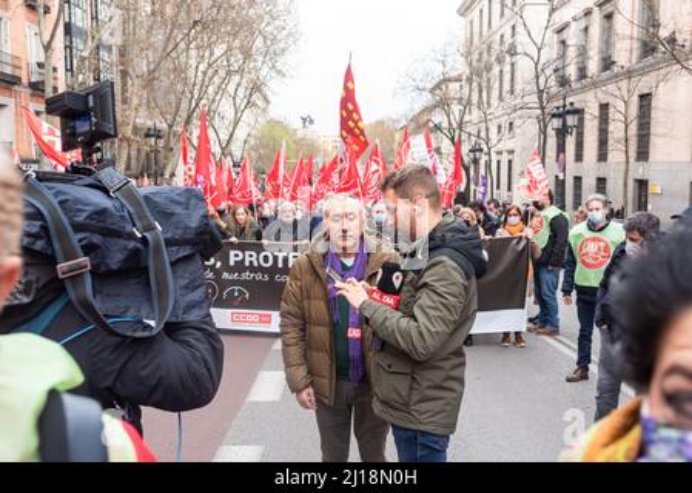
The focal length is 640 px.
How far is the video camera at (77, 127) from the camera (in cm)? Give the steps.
Opposite edges: (93, 84), (92, 164)
True size ~ 23.7 cm
Size in the image = sqrt((93 - 92)**2 + (164 - 84)**2) = 80 px
Depth = focal length * true size / size in the image = 640 * 23.7 / 80 = 189.6 cm
